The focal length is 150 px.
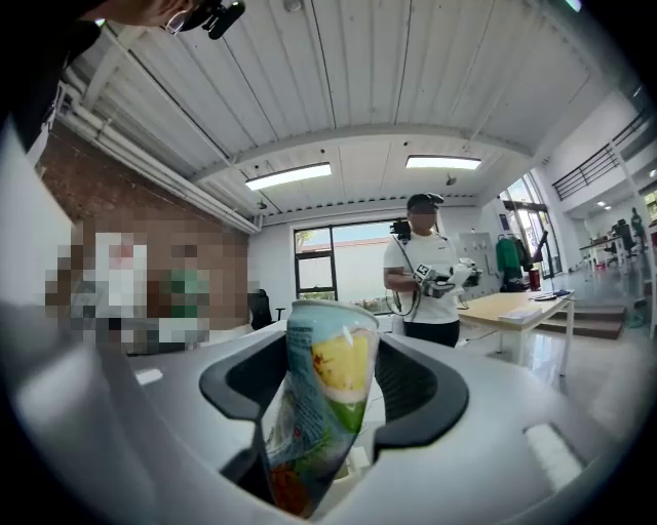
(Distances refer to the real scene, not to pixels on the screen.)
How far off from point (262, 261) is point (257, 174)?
1.968m

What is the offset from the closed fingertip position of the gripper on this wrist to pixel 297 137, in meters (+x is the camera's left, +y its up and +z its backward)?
(0.423, 1.463, -1.433)

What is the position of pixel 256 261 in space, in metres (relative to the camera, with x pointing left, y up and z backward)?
(1.825, -0.128, -3.412)

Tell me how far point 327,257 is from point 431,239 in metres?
2.718

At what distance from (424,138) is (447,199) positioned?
88.66 inches

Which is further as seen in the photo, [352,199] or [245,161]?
[352,199]

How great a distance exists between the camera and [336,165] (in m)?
2.132

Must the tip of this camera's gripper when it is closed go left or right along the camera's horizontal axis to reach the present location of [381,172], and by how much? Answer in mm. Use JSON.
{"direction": "right", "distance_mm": 805}

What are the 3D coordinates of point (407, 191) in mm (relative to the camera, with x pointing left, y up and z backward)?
(-1522, 1356, -2881)

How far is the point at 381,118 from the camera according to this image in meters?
1.360

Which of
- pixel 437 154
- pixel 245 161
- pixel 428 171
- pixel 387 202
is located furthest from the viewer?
pixel 387 202

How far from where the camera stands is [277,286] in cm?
327.3

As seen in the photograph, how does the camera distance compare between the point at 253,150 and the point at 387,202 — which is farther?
the point at 387,202

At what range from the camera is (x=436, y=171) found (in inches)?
88.01

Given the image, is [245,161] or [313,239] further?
[313,239]

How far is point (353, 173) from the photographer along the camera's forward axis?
2.341 metres

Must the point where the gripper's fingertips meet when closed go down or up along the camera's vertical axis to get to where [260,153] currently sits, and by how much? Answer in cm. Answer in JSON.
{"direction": "up", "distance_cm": 132.2}

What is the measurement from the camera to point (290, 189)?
2588mm

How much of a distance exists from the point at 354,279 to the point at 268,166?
8.821 feet

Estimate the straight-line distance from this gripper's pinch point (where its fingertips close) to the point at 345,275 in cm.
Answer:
331.1

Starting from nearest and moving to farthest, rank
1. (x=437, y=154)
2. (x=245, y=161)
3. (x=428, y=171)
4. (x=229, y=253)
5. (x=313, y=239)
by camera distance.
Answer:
(x=245, y=161), (x=437, y=154), (x=428, y=171), (x=229, y=253), (x=313, y=239)

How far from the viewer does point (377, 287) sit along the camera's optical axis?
3259 mm

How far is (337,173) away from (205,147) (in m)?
1.933

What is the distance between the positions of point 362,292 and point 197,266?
316.7 centimetres

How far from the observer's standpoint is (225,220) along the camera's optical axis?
266.1cm

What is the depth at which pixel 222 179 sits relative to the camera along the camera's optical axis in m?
2.022

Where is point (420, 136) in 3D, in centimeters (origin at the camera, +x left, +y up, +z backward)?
(-101.3, 139.9, -138.8)
